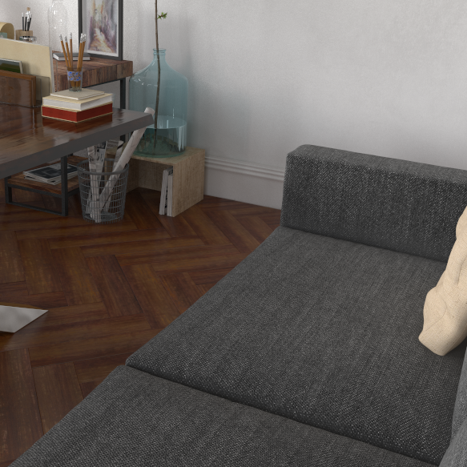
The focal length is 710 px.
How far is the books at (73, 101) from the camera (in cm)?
263.9
